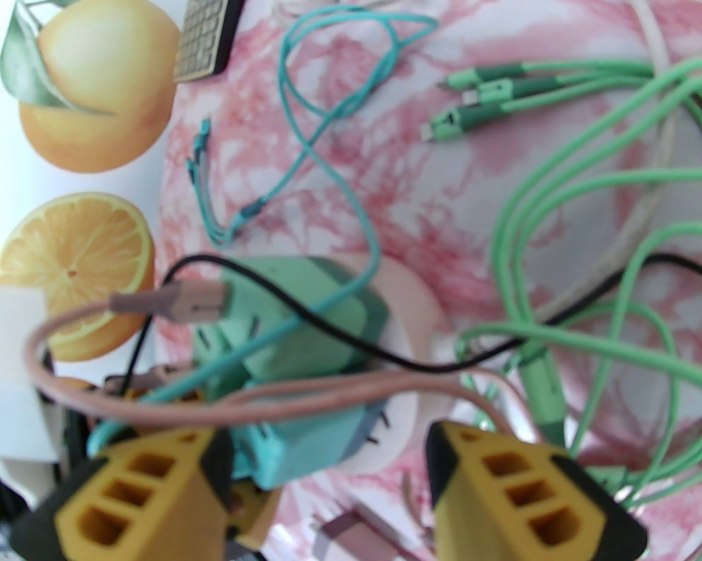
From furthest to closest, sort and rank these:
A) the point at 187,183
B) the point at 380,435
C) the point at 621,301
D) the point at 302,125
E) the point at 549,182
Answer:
the point at 187,183, the point at 302,125, the point at 380,435, the point at 549,182, the point at 621,301

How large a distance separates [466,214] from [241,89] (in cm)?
21.9

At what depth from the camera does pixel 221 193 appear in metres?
0.290

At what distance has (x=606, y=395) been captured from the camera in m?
0.087

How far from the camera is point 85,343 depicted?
0.494 metres

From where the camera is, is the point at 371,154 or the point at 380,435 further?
the point at 371,154

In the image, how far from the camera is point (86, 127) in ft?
1.296

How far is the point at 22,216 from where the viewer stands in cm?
37.0

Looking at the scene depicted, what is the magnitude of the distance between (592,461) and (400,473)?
0.097m

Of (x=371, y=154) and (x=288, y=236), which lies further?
(x=288, y=236)

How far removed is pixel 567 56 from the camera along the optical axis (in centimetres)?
8.9

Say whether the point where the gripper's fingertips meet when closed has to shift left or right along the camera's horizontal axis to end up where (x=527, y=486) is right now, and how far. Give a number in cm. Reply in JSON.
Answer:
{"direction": "right", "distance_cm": 3.9}

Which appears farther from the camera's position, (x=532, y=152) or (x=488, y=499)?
(x=532, y=152)

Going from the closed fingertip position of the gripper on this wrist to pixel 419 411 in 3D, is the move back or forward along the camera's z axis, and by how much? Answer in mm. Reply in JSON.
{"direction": "forward", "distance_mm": 25}

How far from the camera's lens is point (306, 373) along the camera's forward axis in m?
0.107

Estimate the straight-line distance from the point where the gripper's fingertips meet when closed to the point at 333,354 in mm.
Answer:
30

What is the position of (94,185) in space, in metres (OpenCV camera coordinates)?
(-0.337, -0.116, 0.434)

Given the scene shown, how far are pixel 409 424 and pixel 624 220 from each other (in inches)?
3.91

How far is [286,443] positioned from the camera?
0.322 ft

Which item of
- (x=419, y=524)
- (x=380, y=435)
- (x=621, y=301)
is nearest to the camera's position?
(x=621, y=301)

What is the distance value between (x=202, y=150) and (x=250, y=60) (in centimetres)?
10.2

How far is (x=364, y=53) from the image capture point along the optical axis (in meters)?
0.163

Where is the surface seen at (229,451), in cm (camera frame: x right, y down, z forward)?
(-2.8, 5.3, 9.1)

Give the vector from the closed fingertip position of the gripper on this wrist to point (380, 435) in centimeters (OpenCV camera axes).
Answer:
(1.7, 1.3, 3.4)

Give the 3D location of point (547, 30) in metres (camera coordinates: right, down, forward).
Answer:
(0.081, -0.088, 0.092)

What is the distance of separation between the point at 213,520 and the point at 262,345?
0.169 ft

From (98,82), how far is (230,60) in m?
0.261
